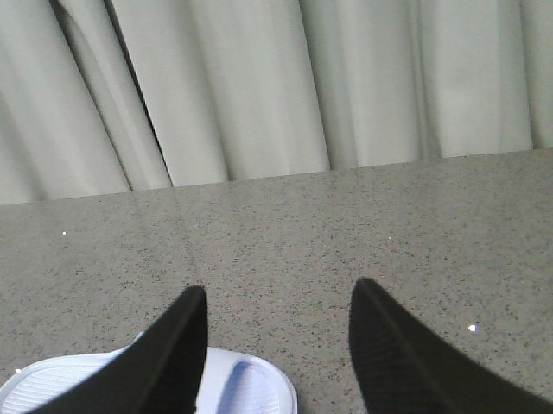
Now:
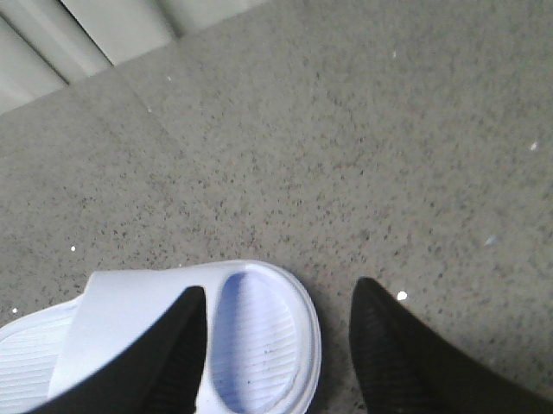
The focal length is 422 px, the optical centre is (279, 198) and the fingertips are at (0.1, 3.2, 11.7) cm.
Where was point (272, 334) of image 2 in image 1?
[260, 412]
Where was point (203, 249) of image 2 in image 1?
[216, 343]
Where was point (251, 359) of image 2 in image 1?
out of view
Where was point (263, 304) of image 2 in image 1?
[258, 391]
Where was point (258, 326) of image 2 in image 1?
[250, 406]
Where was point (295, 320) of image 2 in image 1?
[281, 404]
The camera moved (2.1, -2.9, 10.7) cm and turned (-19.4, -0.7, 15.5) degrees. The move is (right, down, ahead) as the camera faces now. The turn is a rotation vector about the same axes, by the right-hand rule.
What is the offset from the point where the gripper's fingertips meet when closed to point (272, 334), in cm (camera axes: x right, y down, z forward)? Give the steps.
In image 1: (260, 412)
Lens distortion: small
Corrected for the turn = (260, 412) rotated by (19.4, 0.7, -15.5) degrees = (301, 252)
Shift in y = 252 - 334 = -82 px
Pixels from centre = 252 - 198 = 54 px
Depth = (focal length · move down - pixels from centre · move ahead) / shift = (422 · (-2.9) - 54 · 10.7) / (-82) = (-1223.8 - 577.8) / (-82) = -1801.6 / (-82) = 22.0 cm
Right of the camera = (x - centre x) · depth / focal length = (272 - 279) · 22.0 / 422 = -0.4 cm
Down from the camera = (y - centre y) · depth / focal length = (334 - 198) · 22.0 / 422 = 7.1 cm
Offset = (right, down, depth) - fingertips = (-0.4, 7.1, 22.0) - (0.1, 3.2, 11.7) = (-0.5, 3.9, 10.3) cm
Between the fingers? no
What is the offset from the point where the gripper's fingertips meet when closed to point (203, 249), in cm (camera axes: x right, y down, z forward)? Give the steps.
In image 1: (216, 343)
Lens distortion: small
Corrected for the turn = (216, 343) rotated by (19.4, 0.7, -15.5) degrees = (245, 206)
Shift in y = 206 - 249 = -43 px
Pixels from centre = 206 - 198 = 8 px
Depth = (focal length · move down - pixels from centre · move ahead) / shift = (422 · (-2.9) - 8 · 10.7) / (-43) = (-1223.8 - 85.6) / (-43) = -1309.4 / (-43) = 30.5 cm
Right of the camera = (x - centre x) · depth / focal length = (203 - 279) · 30.5 / 422 = -5.5 cm
Down from the camera = (y - centre y) · depth / focal length = (249 - 198) · 30.5 / 422 = 3.7 cm
Offset = (right, down, depth) - fingertips = (-5.5, 3.7, 30.5) - (0.1, 3.2, 11.7) = (-5.6, 0.5, 18.8) cm
Between the fingers? no
